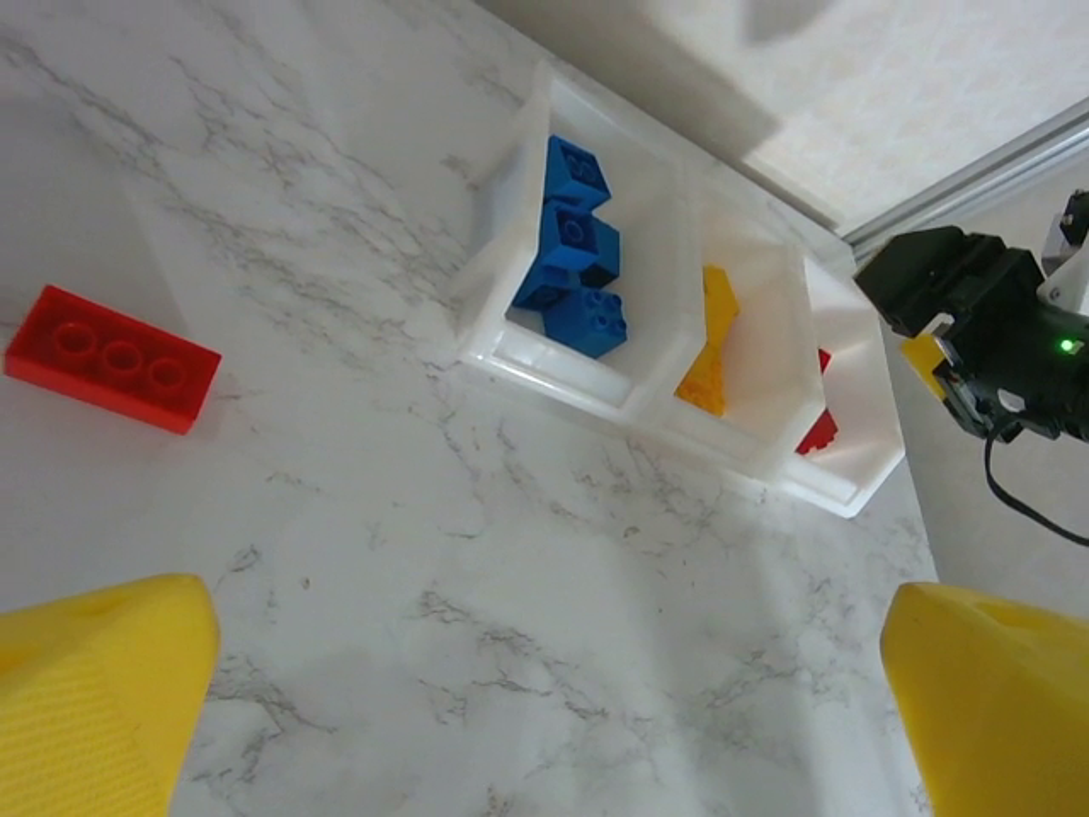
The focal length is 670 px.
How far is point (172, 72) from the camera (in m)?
0.326
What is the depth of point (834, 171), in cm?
73.3
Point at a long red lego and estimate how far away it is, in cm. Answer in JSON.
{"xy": [111, 358], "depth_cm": 24.7}
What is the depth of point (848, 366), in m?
0.563
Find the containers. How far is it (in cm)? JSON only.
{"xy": [511, 349], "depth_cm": 34.8}
